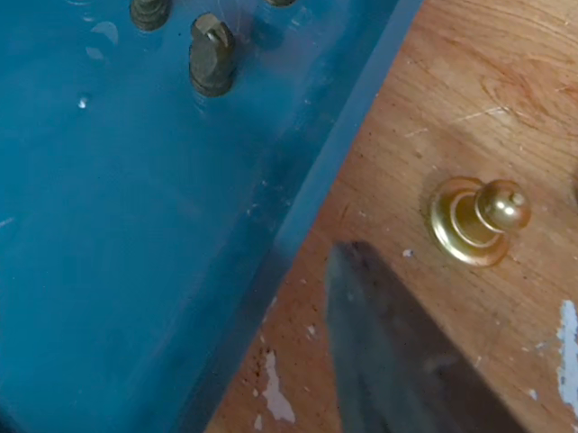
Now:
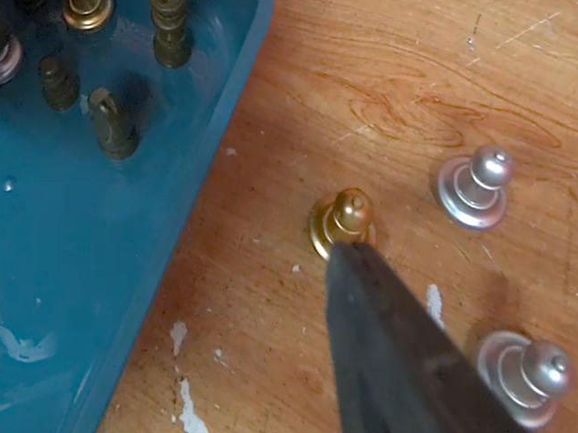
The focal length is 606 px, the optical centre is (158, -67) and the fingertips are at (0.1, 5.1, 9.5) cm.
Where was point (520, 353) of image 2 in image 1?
out of view
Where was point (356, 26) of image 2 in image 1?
out of view
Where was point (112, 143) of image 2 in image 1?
[208, 77]
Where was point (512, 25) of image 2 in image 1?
out of view
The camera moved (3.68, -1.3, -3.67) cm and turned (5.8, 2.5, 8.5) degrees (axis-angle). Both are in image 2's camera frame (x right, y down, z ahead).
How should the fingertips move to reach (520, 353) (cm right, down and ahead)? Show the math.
In image 1: out of view, so can't triangulate
Depth by eye ~ 19.6 cm
Right of the camera ~ 11.8 cm
Down from the camera ~ 12.7 cm
From the fingertips = (right, down, depth) - fingertips = (11.8, 12.7, 19.6) - (0.1, 5.1, 9.5) = (11.7, 7.6, 10.1) cm
Would the fingertips close on that exact spot? no
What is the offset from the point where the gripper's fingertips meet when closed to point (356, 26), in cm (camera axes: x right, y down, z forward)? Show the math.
In image 1: out of view, so can't triangulate
Depth by eye ~ 28.9 cm
Right of the camera ~ 9.5 cm
Down from the camera ~ 4.1 cm
From the fingertips = (right, down, depth) - fingertips = (9.5, 4.1, 28.9) - (0.1, 5.1, 9.5) = (9.4, -1.0, 19.4) cm
Would the fingertips close on that exact spot? no
